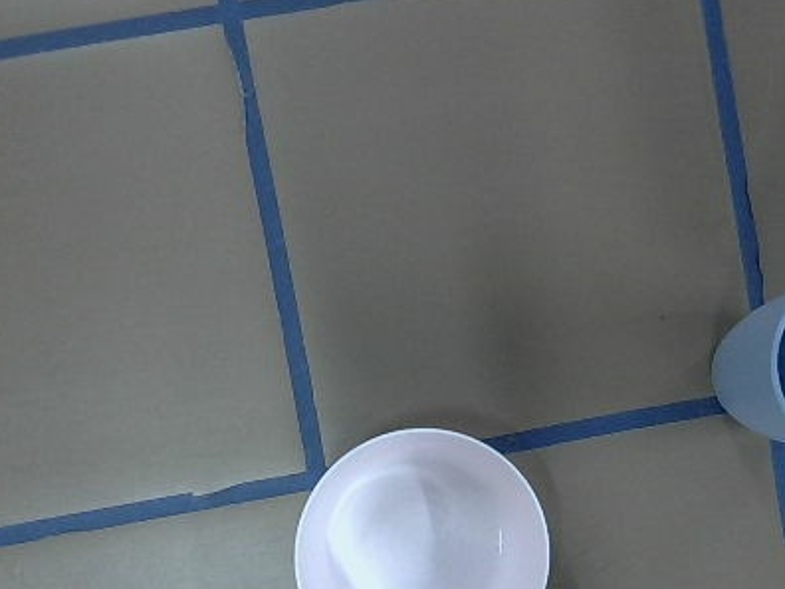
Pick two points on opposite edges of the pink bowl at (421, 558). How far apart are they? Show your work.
Actual size ≈ 12.3 cm
Edge pixels: (294, 557), (550, 557)
Size in the image = 550 - 294 = 256 px
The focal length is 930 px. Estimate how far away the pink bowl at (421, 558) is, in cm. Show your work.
Distance = focal length * actual size / size in the image = 930 * 12.3 / 256 = 44.7 cm
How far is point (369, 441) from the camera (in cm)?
45.0
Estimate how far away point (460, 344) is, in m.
0.47
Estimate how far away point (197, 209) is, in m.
0.46
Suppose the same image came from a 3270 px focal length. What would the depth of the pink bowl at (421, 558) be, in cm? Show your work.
Distance = focal length * actual size / size in the image = 3270 * 12.3 / 256 = 157.1 cm
